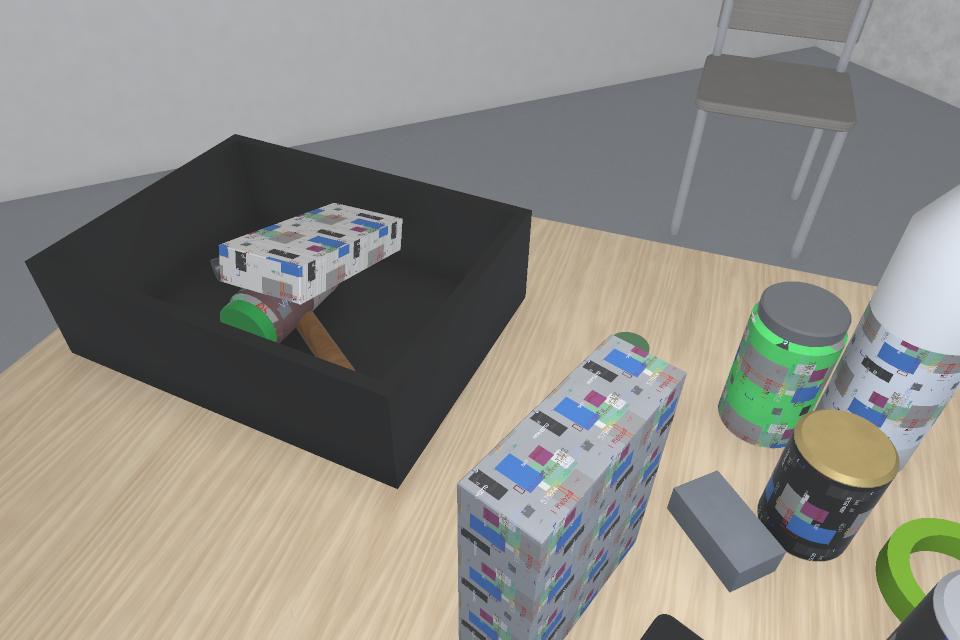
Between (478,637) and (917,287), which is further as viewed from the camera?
(917,287)

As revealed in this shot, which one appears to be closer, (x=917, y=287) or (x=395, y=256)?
(x=917, y=287)

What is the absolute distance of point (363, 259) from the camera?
707 millimetres

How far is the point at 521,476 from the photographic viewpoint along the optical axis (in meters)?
0.378

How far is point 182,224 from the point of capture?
0.806 m

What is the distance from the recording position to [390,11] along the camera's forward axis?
2.555 m

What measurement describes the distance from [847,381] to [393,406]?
392 mm

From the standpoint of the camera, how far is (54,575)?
543 millimetres

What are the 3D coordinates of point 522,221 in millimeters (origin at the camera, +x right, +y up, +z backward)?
(44, 103, -719)

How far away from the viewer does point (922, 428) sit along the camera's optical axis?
0.583 meters

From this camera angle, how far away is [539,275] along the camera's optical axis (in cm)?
84.7

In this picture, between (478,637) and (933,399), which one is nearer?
(478,637)

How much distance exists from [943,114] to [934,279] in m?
3.171

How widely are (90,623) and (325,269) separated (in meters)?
0.337

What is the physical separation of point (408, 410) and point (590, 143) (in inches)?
93.56

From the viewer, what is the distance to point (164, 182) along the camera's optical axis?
2.519ft

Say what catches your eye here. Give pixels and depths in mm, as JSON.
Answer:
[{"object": "can", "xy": [826, 483], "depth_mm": 501}, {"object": "jar", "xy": [783, 362], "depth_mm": 576}]

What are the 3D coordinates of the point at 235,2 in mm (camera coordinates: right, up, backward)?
(-822, 1068, -2310)
